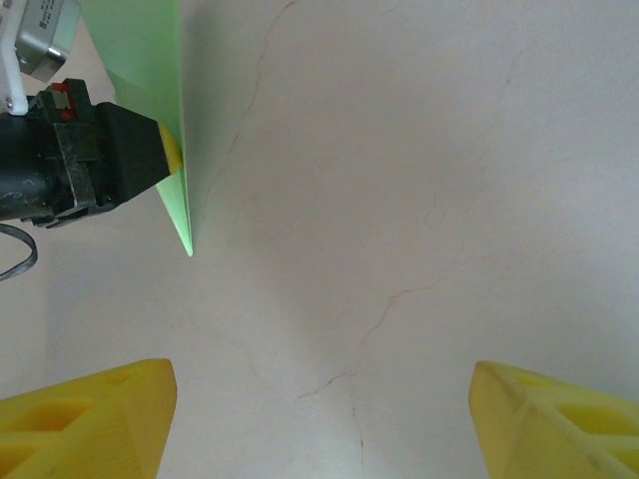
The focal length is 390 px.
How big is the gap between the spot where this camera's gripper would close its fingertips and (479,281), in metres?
0.11

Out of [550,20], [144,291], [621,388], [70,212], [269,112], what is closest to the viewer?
[621,388]

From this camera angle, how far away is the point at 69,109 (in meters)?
0.20

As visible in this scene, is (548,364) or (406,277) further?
(406,277)

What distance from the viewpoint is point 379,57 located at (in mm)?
220

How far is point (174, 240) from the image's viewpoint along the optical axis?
1.031 ft

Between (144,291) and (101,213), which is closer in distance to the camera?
(101,213)

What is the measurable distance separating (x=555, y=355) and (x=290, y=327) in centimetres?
13.8

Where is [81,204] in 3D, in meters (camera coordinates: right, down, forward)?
(-0.122, -0.018, 0.200)

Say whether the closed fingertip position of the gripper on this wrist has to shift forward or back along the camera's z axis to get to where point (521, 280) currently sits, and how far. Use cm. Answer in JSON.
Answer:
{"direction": "forward", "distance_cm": 7.3}

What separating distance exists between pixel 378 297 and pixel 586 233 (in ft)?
0.32

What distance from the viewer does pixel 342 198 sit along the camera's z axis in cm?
22.5

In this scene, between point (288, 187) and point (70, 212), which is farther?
point (288, 187)

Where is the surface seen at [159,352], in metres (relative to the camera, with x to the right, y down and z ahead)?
(-0.126, 0.090, 0.310)

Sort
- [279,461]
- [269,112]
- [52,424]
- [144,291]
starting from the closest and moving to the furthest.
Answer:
[52,424], [279,461], [269,112], [144,291]

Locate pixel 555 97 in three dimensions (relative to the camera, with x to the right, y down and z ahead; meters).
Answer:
(0.102, -0.061, 0.167)

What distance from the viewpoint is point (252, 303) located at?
25.7 centimetres

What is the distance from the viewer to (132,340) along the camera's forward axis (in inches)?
13.18

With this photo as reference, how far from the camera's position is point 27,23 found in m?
0.21

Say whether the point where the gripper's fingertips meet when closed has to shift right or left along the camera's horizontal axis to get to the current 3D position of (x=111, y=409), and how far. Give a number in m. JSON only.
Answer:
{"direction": "left", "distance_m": 0.038}

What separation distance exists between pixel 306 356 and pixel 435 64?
174mm

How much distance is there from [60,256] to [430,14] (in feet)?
1.44

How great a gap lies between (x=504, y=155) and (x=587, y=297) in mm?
69

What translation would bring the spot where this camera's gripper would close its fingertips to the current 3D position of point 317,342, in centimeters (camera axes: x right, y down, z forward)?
(-0.2, 2.5, 13.0)

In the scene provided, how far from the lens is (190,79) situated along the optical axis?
324mm

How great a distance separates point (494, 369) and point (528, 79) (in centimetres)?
14.5

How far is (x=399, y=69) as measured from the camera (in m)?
0.21
